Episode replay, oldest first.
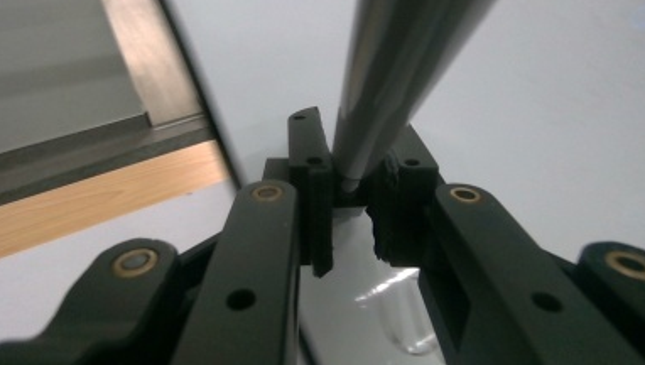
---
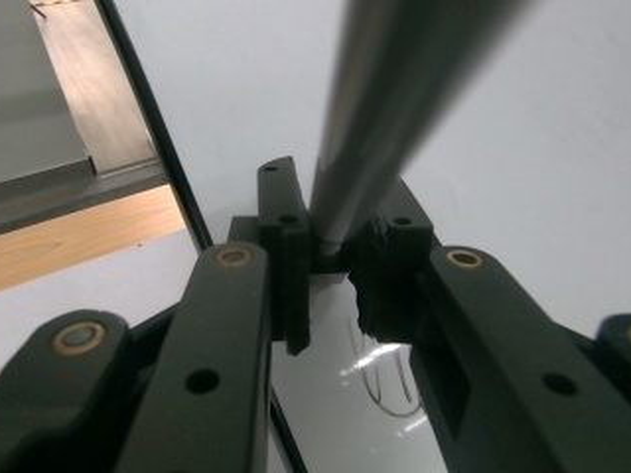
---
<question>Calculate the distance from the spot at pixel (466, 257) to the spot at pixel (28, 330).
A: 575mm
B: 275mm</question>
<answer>B</answer>
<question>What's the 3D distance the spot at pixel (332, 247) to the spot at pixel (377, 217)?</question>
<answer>13mm.</answer>
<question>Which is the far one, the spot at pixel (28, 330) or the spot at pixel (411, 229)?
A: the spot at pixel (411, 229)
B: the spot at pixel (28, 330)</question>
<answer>B</answer>
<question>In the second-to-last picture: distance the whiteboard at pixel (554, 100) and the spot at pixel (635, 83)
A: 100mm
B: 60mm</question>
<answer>B</answer>
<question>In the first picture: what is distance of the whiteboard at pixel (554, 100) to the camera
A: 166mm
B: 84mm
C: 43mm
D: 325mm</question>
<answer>A</answer>
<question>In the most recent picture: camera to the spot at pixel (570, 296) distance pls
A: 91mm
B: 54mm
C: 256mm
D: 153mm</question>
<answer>D</answer>
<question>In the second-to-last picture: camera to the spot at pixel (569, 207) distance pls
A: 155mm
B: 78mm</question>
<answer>A</answer>
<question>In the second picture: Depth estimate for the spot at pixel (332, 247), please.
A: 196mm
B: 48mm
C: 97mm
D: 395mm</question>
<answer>C</answer>
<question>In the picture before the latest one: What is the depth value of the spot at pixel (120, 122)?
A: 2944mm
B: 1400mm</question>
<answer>B</answer>
